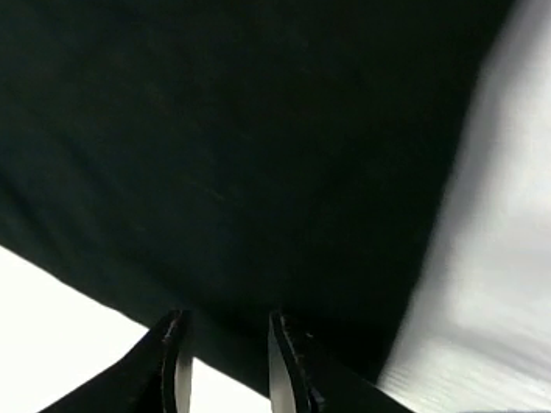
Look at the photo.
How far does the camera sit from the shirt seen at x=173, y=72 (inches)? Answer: 5.7 inches.
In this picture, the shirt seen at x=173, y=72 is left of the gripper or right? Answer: The shirt seen at x=173, y=72? left.
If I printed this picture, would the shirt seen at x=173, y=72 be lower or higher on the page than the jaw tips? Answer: In the picture, the shirt seen at x=173, y=72 appears higher than the jaw tips.
